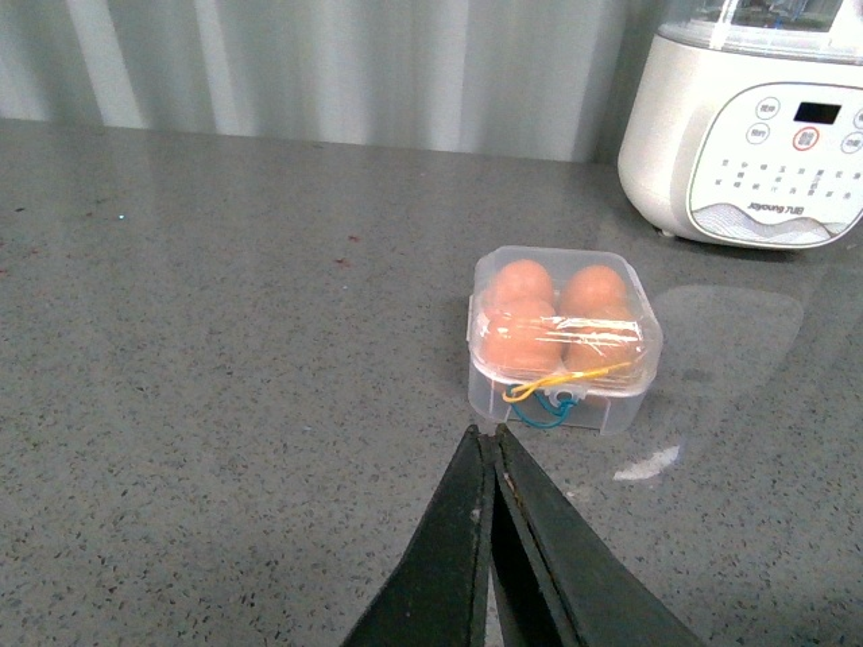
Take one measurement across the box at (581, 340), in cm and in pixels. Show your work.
True span ≈ 9.8 cm
Edge pixels: (468, 331), (660, 347)
Apparent span = √((660 − 468)² + (347 − 331)²) = 193 px
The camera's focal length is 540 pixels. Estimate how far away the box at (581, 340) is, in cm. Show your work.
Distance from the camera = focal length × true span ÷ apparent span = 540 × 9.8 ÷ 193 = 27.4 cm
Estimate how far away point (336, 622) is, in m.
0.202
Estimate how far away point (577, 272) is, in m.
0.322
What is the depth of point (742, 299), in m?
0.431
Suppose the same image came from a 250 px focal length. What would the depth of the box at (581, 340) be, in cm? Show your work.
Distance from the camera = focal length × true span ÷ apparent span = 250 × 9.8 ÷ 193 = 12.7 cm
